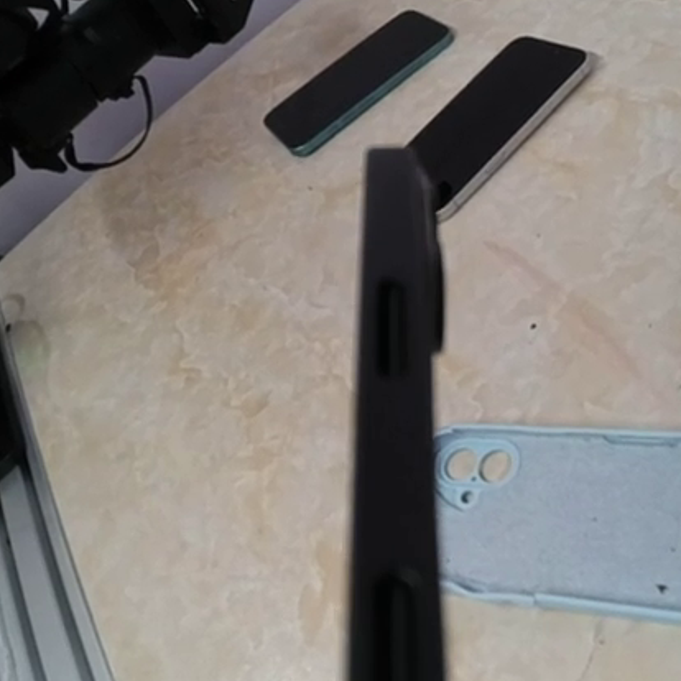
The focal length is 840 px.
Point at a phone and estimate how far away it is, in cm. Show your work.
Location: (379, 64)
Edge pixels: (280, 141), (434, 21)
Size in pixels = sqrt((434 - 280)^2 + (141 - 21)^2) = 195 px
True size ≈ 14.6 cm
Distance = focal length * true size / size in pixels = 840 * 14.6 / 195 = 62.9 cm
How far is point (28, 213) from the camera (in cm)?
77.7
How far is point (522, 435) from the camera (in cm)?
37.0
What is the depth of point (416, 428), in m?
0.079
